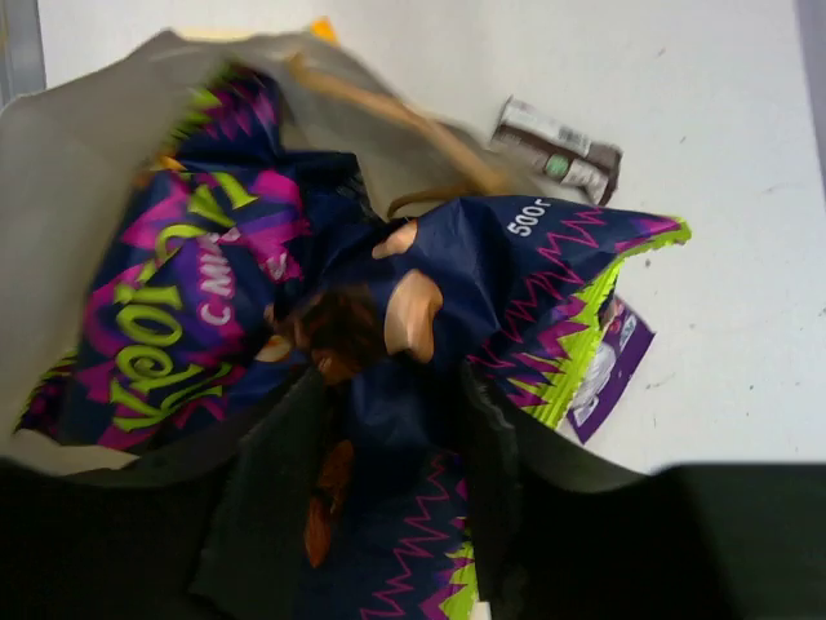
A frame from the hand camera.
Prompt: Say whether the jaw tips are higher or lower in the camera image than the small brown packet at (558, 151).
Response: lower

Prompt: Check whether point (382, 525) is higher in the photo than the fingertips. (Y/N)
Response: N

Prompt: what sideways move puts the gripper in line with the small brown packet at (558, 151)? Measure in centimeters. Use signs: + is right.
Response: +12.8

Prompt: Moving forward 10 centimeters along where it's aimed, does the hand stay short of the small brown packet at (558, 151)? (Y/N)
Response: Y

